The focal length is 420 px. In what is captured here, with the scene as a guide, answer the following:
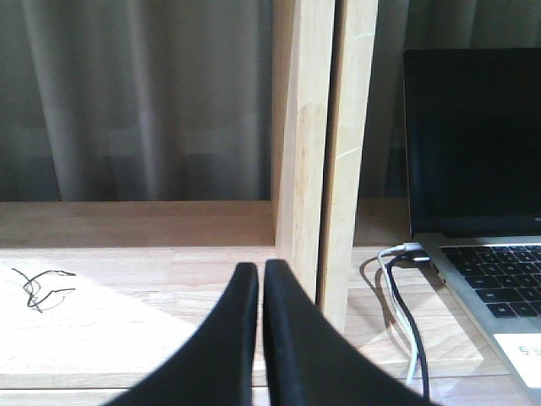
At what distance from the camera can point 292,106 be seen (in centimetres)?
27.4

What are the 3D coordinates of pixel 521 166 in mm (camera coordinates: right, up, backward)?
(303, 22, -490)

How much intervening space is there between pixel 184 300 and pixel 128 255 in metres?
0.107

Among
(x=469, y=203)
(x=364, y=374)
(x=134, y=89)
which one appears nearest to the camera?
(x=364, y=374)

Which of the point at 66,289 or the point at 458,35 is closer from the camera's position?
the point at 66,289

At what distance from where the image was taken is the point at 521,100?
0.492 metres

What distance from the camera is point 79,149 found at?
628mm

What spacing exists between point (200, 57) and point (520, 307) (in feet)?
1.569

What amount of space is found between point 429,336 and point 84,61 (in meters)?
0.538

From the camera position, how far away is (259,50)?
0.587m

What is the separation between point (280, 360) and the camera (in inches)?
2.86

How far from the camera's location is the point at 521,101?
1.613 feet

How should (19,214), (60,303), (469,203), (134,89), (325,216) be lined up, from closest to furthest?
(325,216) → (60,303) → (469,203) → (19,214) → (134,89)

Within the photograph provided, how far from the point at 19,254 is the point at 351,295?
35.5 cm

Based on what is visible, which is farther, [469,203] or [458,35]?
[458,35]

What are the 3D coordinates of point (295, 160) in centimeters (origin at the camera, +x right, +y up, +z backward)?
(2.1, 1.5, -25.8)

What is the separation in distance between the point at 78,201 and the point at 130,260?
0.185 m

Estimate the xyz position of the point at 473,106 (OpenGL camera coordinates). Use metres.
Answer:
(0.247, 0.090, -0.490)

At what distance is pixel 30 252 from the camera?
462mm

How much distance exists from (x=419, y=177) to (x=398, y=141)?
0.146m

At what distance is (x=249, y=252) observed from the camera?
46.3cm

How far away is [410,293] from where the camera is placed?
0.402 meters

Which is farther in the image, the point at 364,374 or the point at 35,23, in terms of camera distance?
the point at 35,23
